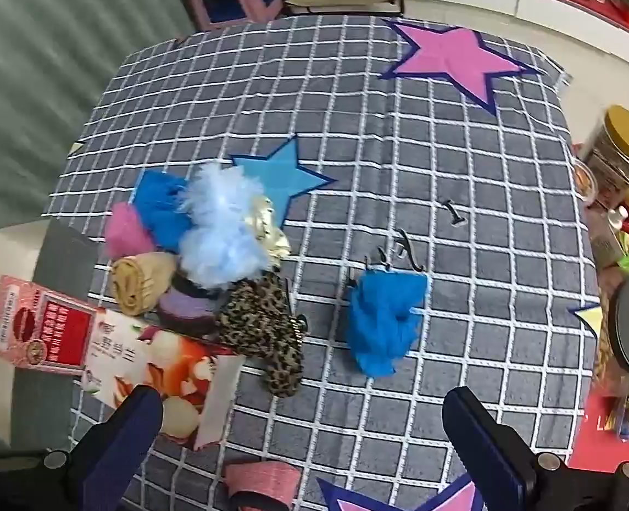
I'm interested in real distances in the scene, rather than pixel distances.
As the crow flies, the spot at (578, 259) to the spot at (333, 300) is 10.5 inches.
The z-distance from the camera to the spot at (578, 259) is 10.9 inches.
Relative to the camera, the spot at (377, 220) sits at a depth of 13.3 inches.
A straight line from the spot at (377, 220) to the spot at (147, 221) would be 9.7 inches long.
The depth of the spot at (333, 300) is 12.5 inches.
